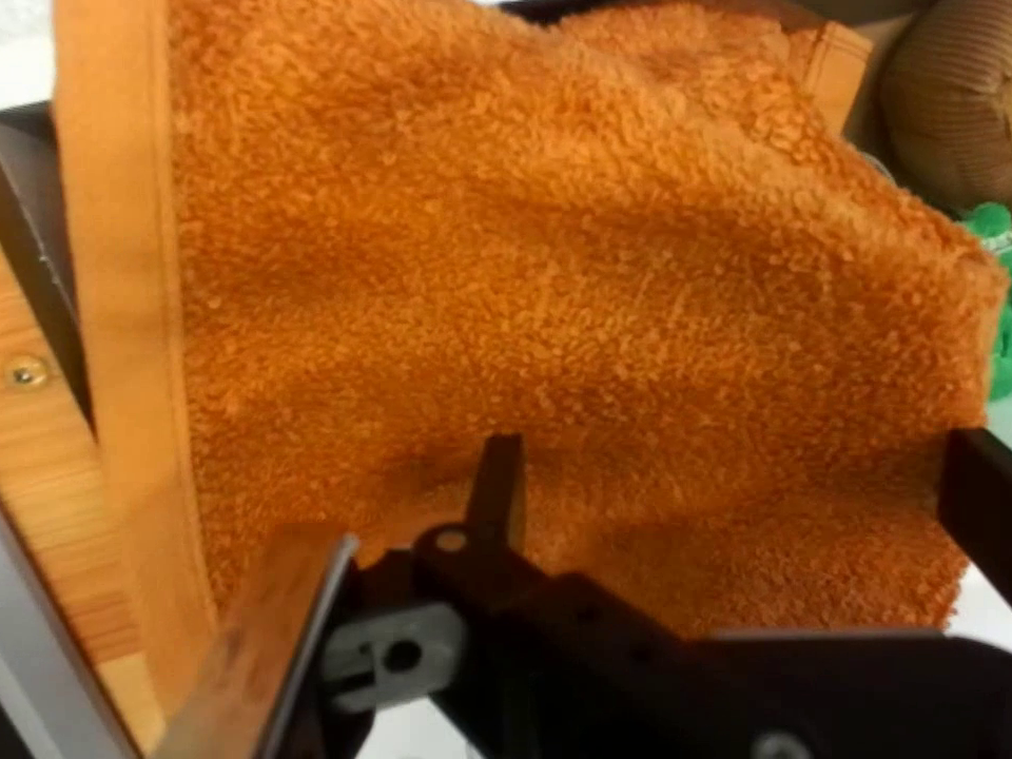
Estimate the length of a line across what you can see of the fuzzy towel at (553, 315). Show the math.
Physical size ~ 14.7 cm
Opposite edges: (183, 312), (996, 320)
Size in pixels = sqrt((996 - 183)**2 + (320 - 312)**2) = 813 px
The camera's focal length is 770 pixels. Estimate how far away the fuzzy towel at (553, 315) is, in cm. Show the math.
Distance = focal length * physical size / size in pixels = 770 * 14.7 / 813 = 13.9 cm
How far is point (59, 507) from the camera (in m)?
0.154
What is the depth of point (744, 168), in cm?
13.7
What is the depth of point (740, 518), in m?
0.163
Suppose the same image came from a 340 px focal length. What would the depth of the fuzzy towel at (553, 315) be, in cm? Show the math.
Distance = focal length * physical size / size in pixels = 340 * 14.7 / 813 = 6.1 cm
